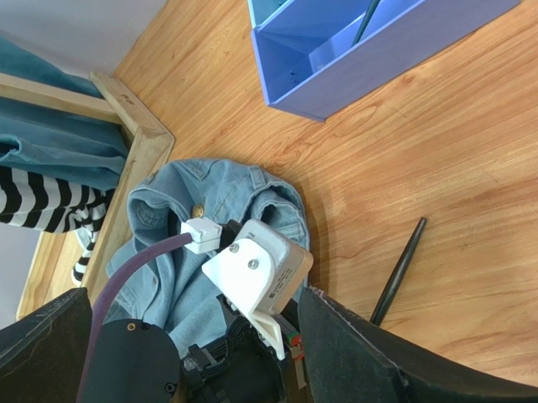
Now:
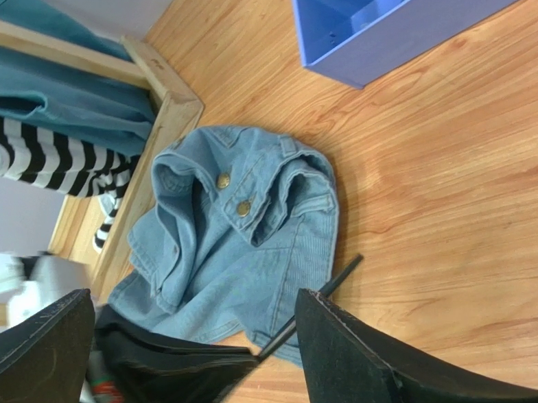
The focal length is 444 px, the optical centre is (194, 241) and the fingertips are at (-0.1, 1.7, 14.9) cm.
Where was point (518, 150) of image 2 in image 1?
[467, 177]
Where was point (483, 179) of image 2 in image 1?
[438, 205]
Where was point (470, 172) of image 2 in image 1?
[427, 198]
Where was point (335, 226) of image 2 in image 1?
[307, 253]
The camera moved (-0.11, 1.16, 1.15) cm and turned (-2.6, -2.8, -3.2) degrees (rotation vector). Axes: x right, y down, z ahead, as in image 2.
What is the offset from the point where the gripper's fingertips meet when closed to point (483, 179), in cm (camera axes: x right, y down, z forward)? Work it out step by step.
Match in image 1: (438, 205)
Lens distortion: small
With the camera's turn undone = (438, 205) rotated by (2.6, 2.8, 3.2) degrees = (470, 198)
Shift in y = 198 - 179 = 19 px
Pixels from centre = 198 - 241 = -43 px
Depth = (focal length × move down - pixels from centre × move ahead) / shift = (444 × 1.16 - (-43) × 1.15) / 19 = (515.04 - (-49.45)) / 19 = 564.49 / 19 = 29.7 cm
Right of the camera ≈ 19.6 cm
Down from the camera ≈ -4.2 cm
Offset = (right, down, depth) - fingertips = (19.6, -4.2, 29.7) - (-0.1, 1.7, 14.9) = (19.7, -5.9, 14.8) cm
Between the fingers? no
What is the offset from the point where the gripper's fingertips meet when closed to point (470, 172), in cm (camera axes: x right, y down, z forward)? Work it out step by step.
Match in image 1: (427, 198)
Lens distortion: small
With the camera's turn undone = (427, 198) rotated by (2.6, 2.8, 3.2) degrees = (459, 190)
Shift in y = 190 - 172 = 18 px
Pixels from centre = 190 - 241 = -51 px
Depth = (focal length × move down - pixels from centre × move ahead) / shift = (444 × 1.16 - (-51) × 1.15) / 18 = (515.04 - (-58.65)) / 18 = 573.69 / 18 = 31.9 cm
Right of the camera ≈ 20.0 cm
Down from the camera ≈ -5.1 cm
Offset = (right, down, depth) - fingertips = (20.0, -5.1, 31.9) - (-0.1, 1.7, 14.9) = (20.1, -6.8, 17.0) cm
Between the fingers? no
